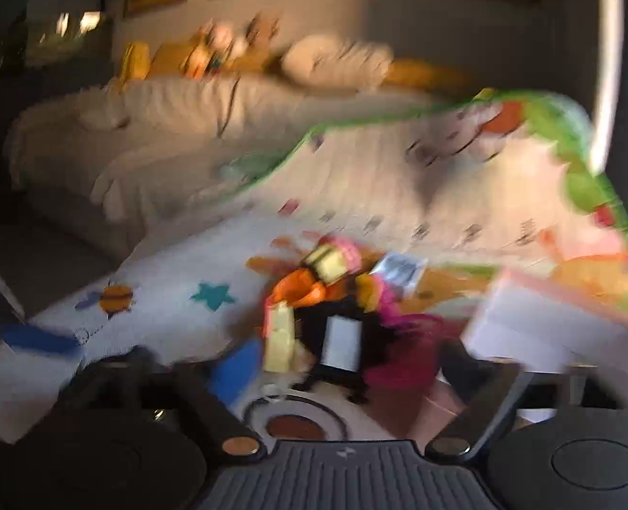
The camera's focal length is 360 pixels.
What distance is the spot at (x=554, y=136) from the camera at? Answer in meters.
0.486 m
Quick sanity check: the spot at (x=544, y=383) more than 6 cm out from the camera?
yes
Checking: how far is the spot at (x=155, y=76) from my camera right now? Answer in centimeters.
171.3 cm
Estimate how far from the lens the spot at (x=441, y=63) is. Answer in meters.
1.186 m
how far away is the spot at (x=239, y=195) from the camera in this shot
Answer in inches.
33.8 in
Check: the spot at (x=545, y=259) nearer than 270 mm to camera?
no
